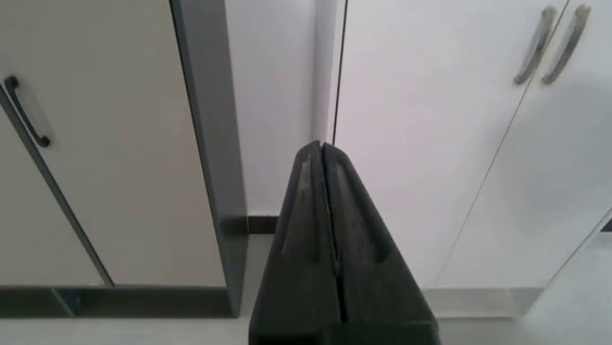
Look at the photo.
depth from camera for point (12, 143)
Answer in mm.
475 millimetres.
How far off is the white cabinet seen at (436, 111) from whoever took this picture in mm?
477 millimetres.
distance camera point (65, 300)
Answer in mm.
684 millimetres.
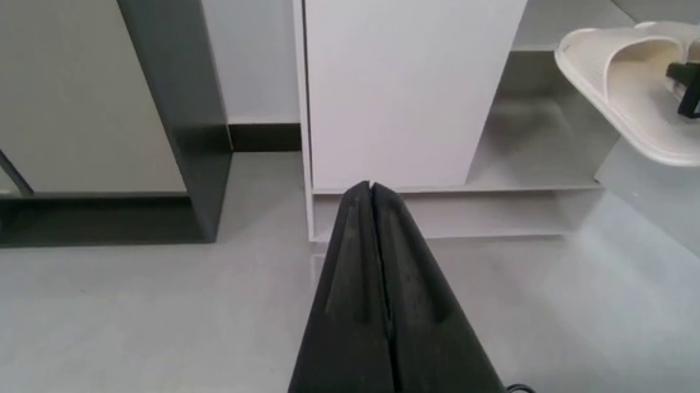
depth from camera for point (629, 15)
Answer in mm.
602 millimetres.
How far off is point (69, 135) from whoever took this picture in mm?
516 millimetres.
distance camera the slippers seen at (637, 89)
Answer in mm.
452 millimetres.
